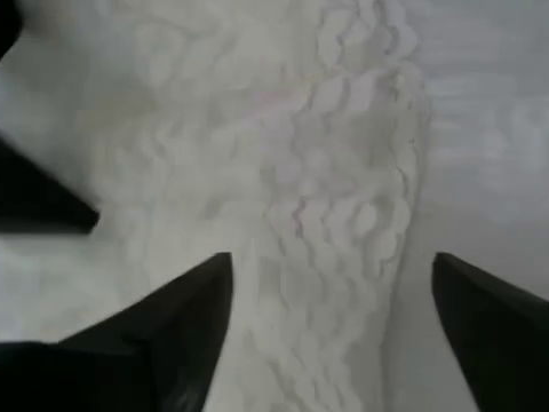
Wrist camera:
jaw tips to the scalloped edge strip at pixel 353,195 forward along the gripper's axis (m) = 0.051
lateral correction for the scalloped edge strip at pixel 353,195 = right
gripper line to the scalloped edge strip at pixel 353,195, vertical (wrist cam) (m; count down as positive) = -0.006
